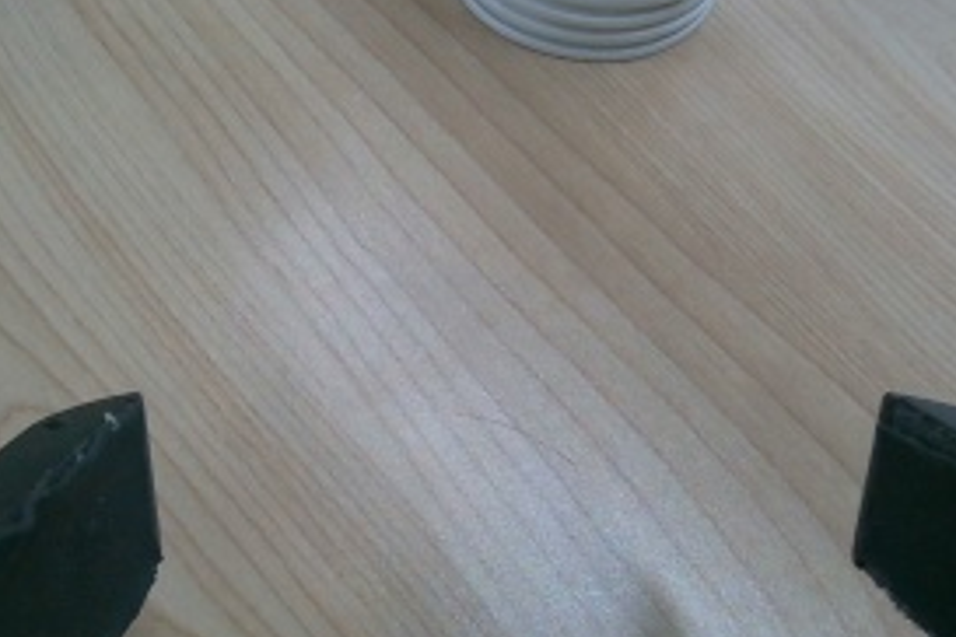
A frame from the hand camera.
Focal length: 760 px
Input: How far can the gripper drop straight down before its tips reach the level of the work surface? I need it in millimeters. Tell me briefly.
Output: The tips are 31 millimetres up.
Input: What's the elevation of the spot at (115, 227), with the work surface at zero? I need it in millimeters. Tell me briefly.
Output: Its height is 0 millimetres.
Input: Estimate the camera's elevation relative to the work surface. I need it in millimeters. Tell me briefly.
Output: It's 134 millimetres up.
